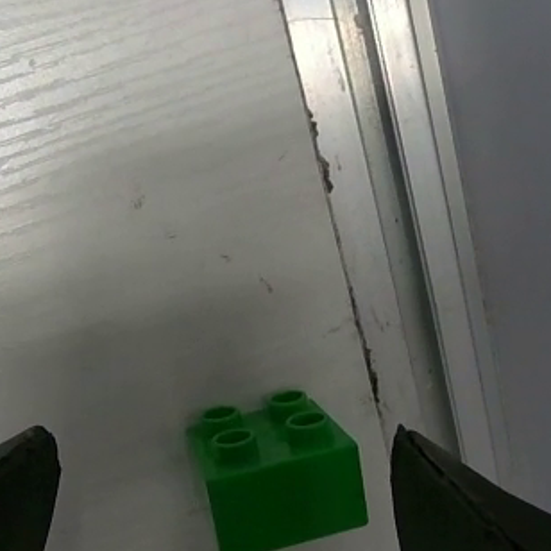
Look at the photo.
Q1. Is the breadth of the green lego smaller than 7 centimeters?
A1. yes

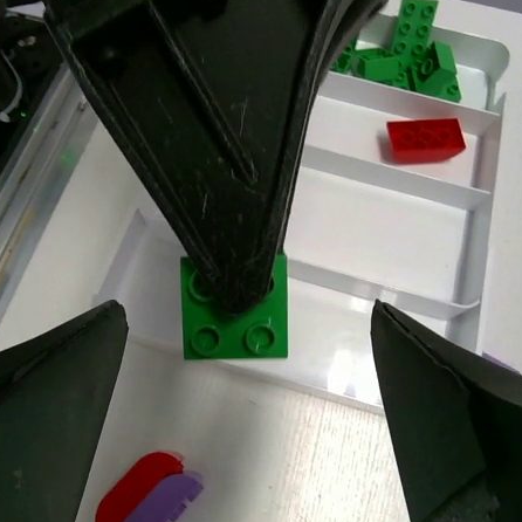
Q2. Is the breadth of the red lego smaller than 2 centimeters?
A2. no

